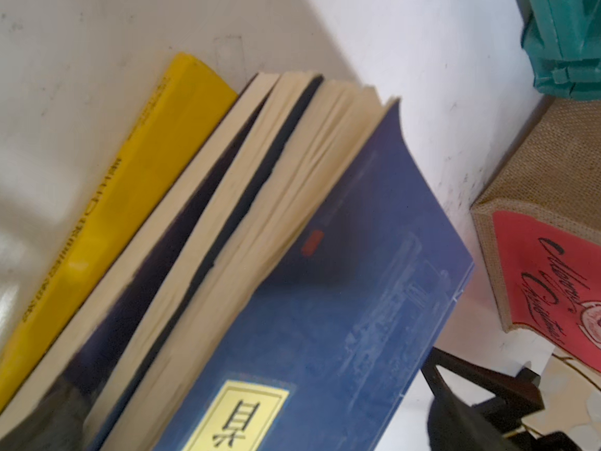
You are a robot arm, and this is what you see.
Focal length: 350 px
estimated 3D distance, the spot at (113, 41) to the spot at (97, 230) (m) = 0.056
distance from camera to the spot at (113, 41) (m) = 0.099
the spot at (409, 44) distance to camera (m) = 0.188
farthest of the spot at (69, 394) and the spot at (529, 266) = spot at (529, 266)
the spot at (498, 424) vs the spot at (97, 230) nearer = spot at (97, 230)
